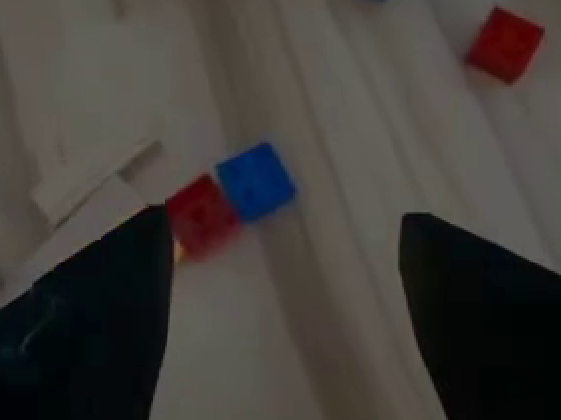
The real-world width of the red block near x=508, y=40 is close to 1.2 inches.
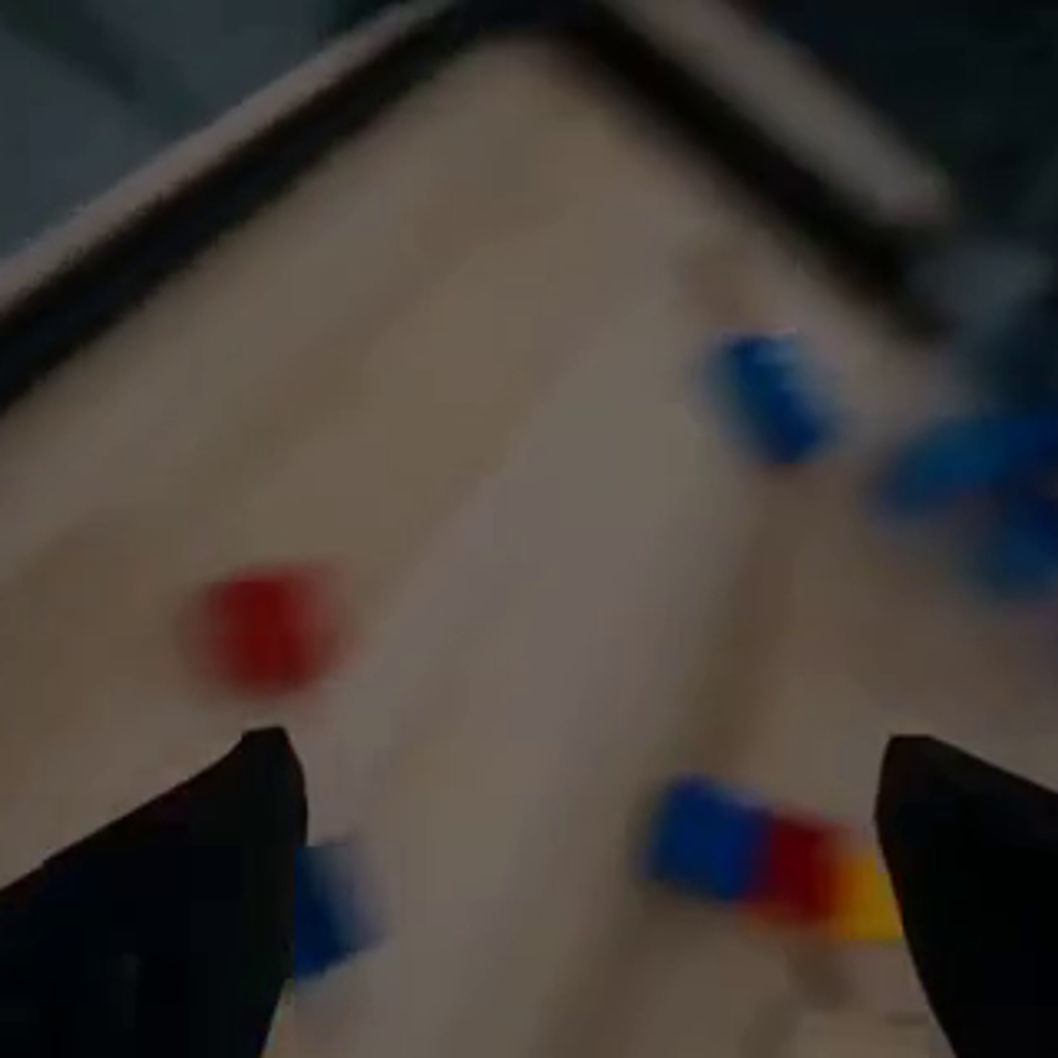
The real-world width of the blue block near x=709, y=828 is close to 1.4 inches.
